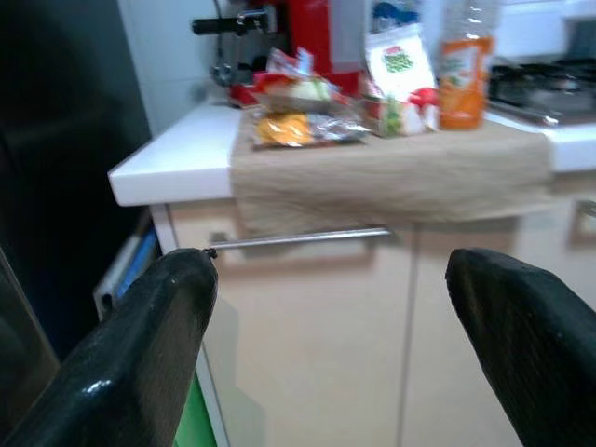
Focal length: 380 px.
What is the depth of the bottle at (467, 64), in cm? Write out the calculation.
True size ≈ 5.0 cm
Endpoints: (441, 61), (489, 67)
Size in pixels = √((489 - 441)² + (67 - 61)²) = 48 px
Distance from the camera = focal length · true size / size in pixels = 380 · 5.0 / 48 = 39.6 cm
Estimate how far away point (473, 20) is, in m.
0.39
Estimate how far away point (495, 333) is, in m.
0.08
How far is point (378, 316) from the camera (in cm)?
49.6
